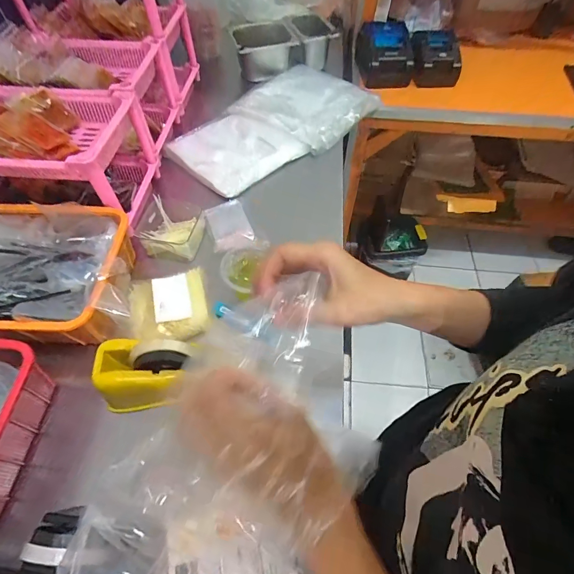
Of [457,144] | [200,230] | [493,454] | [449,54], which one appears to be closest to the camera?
[493,454]

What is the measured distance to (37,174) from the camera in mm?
550

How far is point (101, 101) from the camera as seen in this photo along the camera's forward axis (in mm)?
615

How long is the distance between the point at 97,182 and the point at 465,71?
1202 mm

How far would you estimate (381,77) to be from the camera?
102.2 centimetres

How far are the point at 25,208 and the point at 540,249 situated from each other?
1.89 metres

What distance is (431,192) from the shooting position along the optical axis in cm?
134.7

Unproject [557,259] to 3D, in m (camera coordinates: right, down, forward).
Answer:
(1.262, -0.129, 1.631)

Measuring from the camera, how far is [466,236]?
1603mm

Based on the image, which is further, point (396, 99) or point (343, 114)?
point (396, 99)

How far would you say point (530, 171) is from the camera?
139.5 centimetres

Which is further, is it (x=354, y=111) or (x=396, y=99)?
(x=396, y=99)

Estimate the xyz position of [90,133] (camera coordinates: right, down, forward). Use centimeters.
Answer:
(-35.5, -27.8, 63.2)

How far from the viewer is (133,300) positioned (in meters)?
0.57

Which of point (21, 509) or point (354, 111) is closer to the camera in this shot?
point (21, 509)

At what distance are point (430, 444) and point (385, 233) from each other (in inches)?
50.39

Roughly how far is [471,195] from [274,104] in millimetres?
826

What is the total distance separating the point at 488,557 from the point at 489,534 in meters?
0.01

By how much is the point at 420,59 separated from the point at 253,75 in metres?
0.47

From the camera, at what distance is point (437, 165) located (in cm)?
133.8

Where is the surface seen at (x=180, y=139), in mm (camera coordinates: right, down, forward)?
(-245, -342, 807)

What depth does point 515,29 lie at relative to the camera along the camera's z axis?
1129mm

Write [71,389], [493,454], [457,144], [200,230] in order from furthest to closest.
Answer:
[457,144]
[200,230]
[71,389]
[493,454]
